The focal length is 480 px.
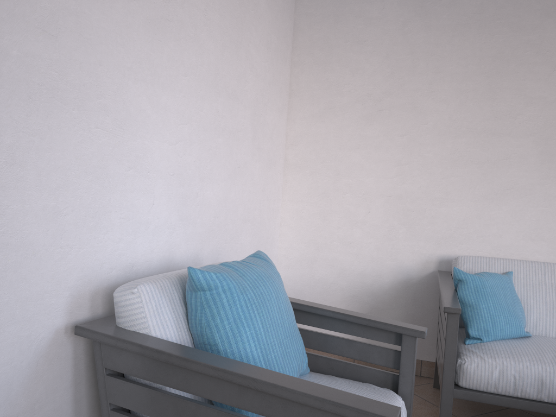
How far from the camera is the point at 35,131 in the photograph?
3.65 feet

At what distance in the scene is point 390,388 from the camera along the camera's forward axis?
169 centimetres

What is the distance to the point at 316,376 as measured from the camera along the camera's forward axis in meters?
1.64

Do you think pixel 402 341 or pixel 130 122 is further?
pixel 402 341

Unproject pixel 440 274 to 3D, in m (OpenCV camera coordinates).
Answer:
(0.91, 0.37, 2.70)

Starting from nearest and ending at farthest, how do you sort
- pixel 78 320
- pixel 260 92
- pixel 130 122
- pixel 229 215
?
pixel 78 320 → pixel 130 122 → pixel 229 215 → pixel 260 92

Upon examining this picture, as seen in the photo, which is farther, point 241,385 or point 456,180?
point 456,180

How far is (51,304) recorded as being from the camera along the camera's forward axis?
3.94 ft

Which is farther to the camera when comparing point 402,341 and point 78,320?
point 402,341

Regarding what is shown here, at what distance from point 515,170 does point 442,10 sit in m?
1.03

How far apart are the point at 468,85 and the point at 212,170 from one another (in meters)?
1.67

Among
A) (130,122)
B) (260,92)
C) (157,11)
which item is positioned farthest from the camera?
(260,92)

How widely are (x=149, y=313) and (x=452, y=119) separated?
7.33 feet

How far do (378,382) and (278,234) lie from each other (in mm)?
1518

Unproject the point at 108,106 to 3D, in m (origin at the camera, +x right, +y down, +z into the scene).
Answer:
(-0.48, -0.29, 1.36)

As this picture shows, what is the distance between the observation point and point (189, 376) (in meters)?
1.12

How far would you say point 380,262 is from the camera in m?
2.95

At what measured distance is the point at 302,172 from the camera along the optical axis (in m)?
3.08

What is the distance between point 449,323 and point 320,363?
25.4 inches

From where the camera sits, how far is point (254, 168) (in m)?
2.58

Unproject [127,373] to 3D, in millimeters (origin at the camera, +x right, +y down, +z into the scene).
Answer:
(-370, 405, 1183)

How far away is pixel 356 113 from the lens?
299 cm

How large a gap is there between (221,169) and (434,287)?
1.52 meters
